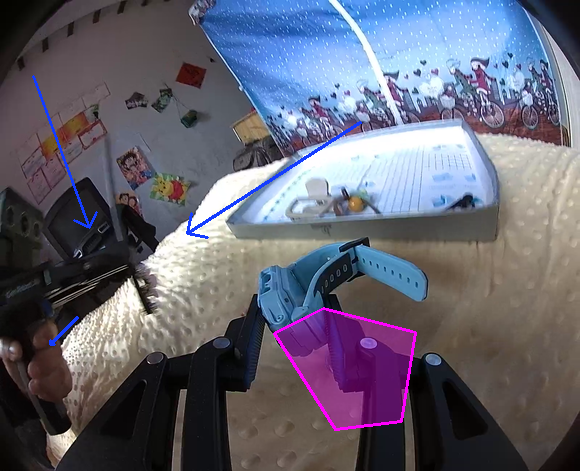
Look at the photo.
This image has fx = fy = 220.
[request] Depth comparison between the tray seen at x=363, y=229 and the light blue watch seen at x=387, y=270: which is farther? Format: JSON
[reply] {"value": "tray"}
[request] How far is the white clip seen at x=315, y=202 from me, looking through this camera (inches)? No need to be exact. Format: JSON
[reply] {"value_in": 10}
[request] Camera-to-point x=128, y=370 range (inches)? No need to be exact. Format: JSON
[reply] {"value_in": 7}
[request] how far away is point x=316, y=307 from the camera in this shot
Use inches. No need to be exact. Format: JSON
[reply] {"value_in": 4}
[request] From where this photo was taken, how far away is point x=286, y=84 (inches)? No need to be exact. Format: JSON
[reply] {"value_in": 35}
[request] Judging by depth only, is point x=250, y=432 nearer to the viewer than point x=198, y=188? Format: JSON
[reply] {"value": true}
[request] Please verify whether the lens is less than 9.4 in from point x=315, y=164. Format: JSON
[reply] {"value": false}
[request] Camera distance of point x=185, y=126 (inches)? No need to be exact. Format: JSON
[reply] {"value_in": 76}
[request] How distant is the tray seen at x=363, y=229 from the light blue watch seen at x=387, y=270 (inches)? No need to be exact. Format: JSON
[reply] {"value_in": 3}
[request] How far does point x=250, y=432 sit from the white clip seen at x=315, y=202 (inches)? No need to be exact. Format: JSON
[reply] {"value_in": 9}
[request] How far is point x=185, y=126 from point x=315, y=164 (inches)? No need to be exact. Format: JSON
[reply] {"value_in": 87}
